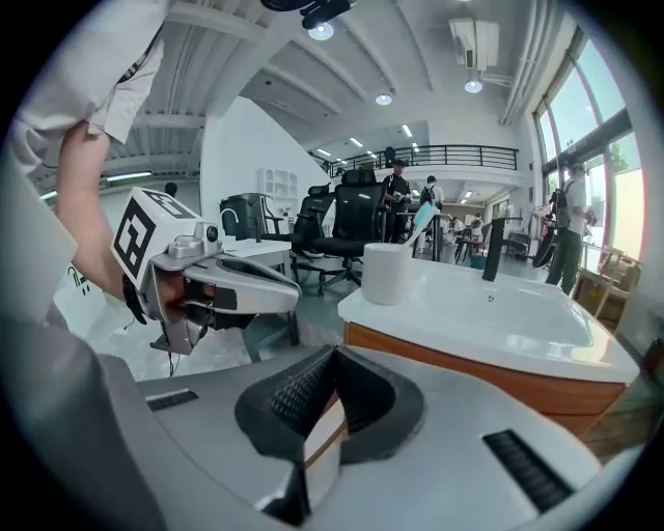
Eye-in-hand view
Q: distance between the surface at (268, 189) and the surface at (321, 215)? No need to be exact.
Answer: It comes to 279 cm.
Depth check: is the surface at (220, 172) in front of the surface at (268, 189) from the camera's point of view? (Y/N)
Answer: Y
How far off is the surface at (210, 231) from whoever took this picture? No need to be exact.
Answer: About 14 cm.
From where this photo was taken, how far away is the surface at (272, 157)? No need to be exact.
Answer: Estimated at 330 cm.
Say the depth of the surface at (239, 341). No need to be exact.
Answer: The depth is 122 cm.
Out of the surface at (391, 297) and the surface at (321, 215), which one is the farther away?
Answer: The surface at (321, 215) is farther.
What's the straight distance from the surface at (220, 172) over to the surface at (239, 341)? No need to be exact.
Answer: Around 289 cm, point to point.
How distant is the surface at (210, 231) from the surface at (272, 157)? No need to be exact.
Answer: Estimated: 441 cm.
